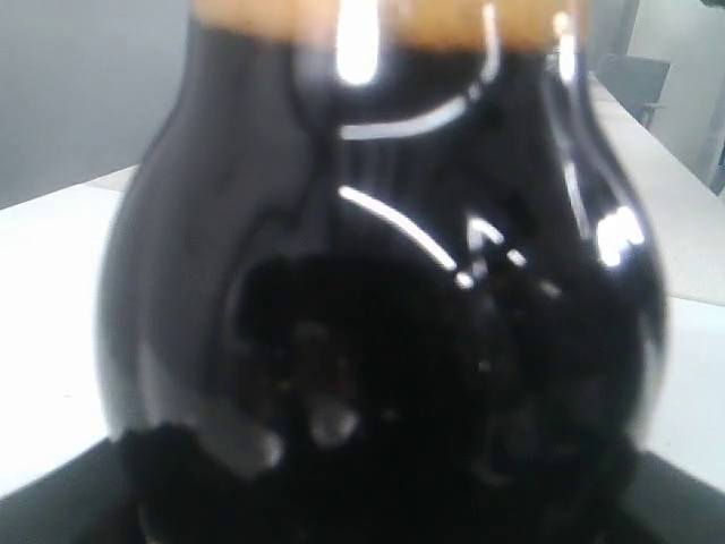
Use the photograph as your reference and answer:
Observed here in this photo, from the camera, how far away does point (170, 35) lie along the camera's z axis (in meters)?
1.108

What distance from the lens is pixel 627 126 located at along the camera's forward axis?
1120 millimetres

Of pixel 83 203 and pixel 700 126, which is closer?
pixel 83 203

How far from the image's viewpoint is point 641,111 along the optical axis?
2390 millimetres

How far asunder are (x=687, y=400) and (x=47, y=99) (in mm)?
939

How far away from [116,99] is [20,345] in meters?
0.820

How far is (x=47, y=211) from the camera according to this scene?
484 millimetres

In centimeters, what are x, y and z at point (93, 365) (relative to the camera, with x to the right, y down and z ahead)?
(-13.9, 6.2, 29.3)

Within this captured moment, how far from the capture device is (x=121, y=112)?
3.390 feet

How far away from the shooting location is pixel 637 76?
93.41 inches

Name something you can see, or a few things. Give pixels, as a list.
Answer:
- dark bottle (385,283)

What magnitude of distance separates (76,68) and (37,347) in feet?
2.517

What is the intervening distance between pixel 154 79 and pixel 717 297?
1014mm

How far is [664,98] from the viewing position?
7.563 feet

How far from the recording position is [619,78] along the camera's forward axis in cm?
242.0

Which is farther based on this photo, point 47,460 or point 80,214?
point 80,214

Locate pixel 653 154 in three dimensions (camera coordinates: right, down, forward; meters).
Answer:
(0.468, -0.148, 0.901)

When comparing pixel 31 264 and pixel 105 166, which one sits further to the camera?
pixel 105 166
